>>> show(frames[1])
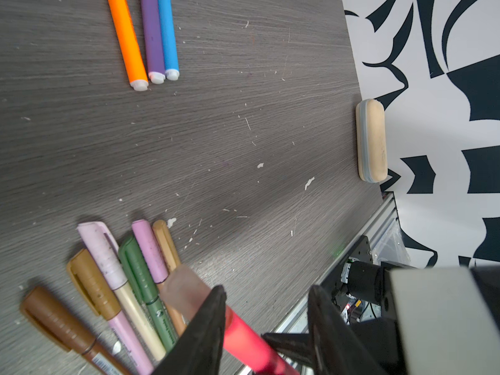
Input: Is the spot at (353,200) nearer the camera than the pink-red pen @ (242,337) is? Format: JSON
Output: {"value": false}
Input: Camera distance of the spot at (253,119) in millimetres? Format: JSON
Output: {"value_mm": 295}
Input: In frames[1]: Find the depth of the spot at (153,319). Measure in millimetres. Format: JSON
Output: {"value_mm": 207}
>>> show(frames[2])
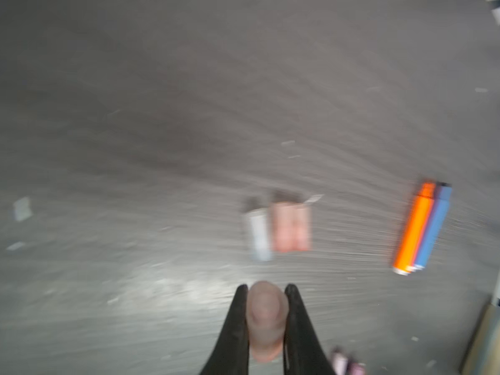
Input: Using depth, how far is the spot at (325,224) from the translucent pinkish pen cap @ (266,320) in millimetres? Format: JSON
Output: {"value_mm": 150}
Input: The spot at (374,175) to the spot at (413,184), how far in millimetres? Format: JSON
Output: {"value_mm": 81}
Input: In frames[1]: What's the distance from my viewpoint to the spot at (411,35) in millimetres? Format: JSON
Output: {"value_mm": 438}
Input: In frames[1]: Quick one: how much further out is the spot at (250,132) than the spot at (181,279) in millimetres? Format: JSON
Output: {"value_mm": 196}
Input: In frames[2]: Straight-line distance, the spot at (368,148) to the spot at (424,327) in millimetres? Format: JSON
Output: {"value_mm": 338}
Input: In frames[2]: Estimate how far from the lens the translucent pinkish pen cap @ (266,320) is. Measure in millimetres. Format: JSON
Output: {"value_mm": 71}
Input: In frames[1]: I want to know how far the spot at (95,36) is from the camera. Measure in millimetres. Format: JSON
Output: {"value_mm": 194}
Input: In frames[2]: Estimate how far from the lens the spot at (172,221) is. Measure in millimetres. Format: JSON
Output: {"value_mm": 144}
